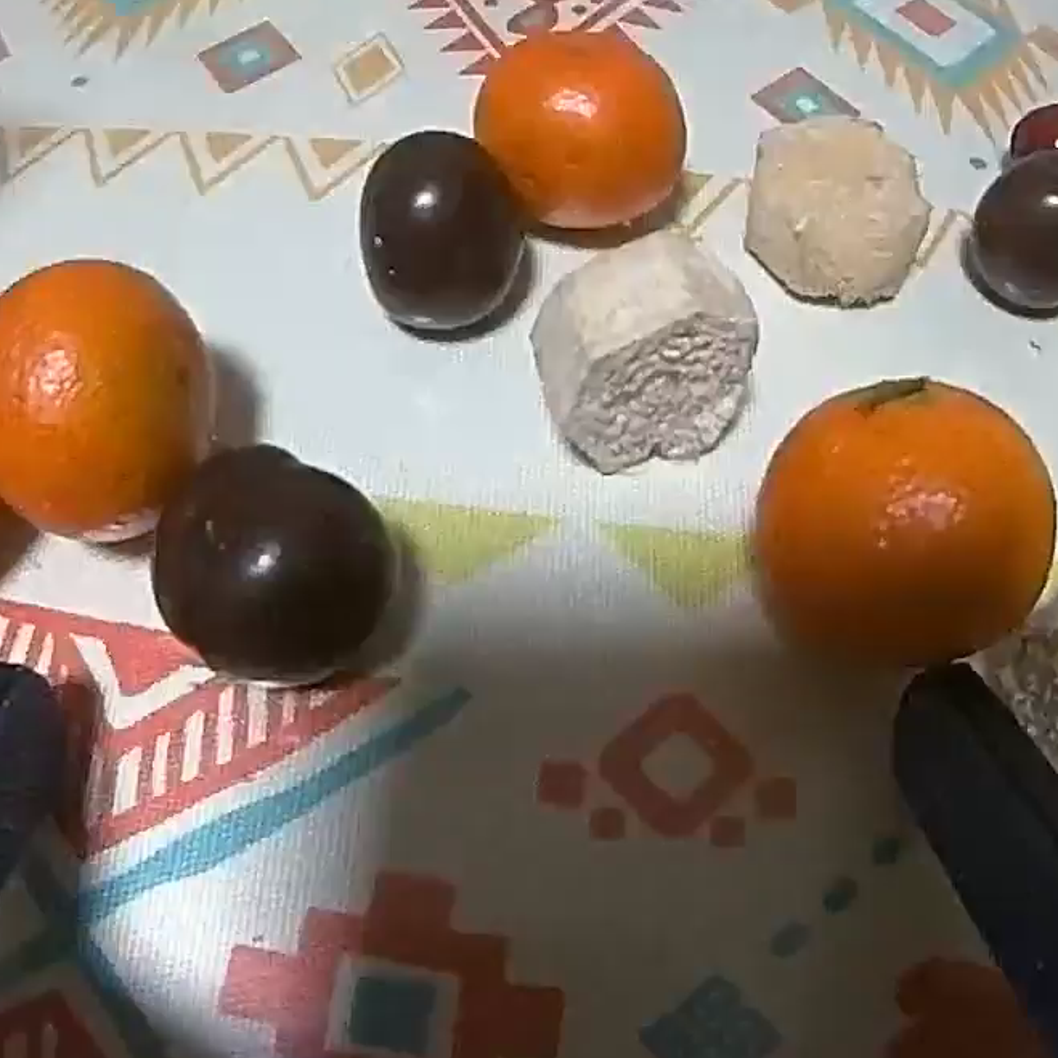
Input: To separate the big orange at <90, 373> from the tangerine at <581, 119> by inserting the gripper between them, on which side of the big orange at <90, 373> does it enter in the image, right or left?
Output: right
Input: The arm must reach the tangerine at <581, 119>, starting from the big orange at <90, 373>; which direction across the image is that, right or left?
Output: right
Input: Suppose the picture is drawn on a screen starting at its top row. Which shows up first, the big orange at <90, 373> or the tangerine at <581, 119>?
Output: the tangerine
